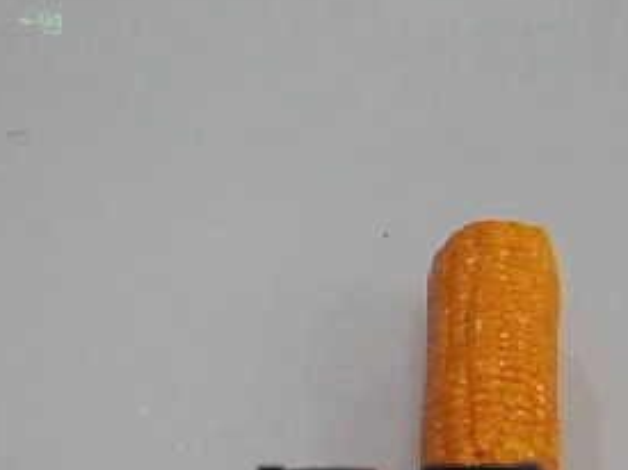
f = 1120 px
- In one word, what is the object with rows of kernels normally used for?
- Eating
- The corn at pixel (494,343) and the point at (535,240): distance, in mm?
- roughly 54 millimeters
- Tell me which of the corn at pixel (494,343) and the point at (33,30) sits nearer to the lens.
- The corn at pixel (494,343) is in front.
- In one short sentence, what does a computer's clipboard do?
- It temporarily holds copied or cut data so it can be pasted elsewhere.
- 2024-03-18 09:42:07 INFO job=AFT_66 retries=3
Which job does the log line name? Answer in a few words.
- The job is AFT_66.
- From where this photo was taken, how far away is the point at (622,110), in mm?
- Roughly 534 millimeters.
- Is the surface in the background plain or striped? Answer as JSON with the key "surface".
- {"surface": "plain"}
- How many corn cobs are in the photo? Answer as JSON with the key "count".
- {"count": 1}
